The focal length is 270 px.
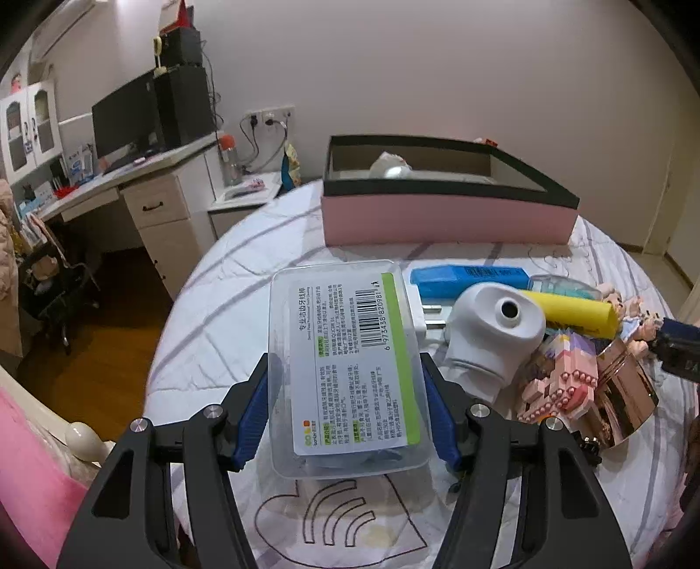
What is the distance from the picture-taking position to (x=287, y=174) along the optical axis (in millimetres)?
1127

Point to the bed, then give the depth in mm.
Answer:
[210, 307], 178 mm

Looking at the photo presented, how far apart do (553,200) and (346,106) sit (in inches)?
46.97

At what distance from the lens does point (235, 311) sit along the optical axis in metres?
0.17

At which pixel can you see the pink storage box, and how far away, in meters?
[446, 206], 0.212 meters

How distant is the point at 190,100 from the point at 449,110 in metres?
1.23

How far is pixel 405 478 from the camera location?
9.3 cm

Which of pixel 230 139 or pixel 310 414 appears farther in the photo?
pixel 230 139

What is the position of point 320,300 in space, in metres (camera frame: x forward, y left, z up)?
(0.106, 0.009, -0.005)

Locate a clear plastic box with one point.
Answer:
[346,368]

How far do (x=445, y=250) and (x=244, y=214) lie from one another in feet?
3.29

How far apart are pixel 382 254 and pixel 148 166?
3.212 feet

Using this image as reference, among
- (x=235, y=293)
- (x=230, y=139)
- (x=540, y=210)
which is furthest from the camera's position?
(x=230, y=139)

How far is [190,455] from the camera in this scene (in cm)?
5.2

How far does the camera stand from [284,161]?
1.08m

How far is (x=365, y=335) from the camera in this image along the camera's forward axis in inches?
3.84

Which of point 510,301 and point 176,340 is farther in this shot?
point 176,340

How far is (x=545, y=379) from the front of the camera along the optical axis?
0.09 m

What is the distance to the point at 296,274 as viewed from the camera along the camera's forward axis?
0.368ft

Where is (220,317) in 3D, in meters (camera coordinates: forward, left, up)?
(0.169, 0.084, -0.020)
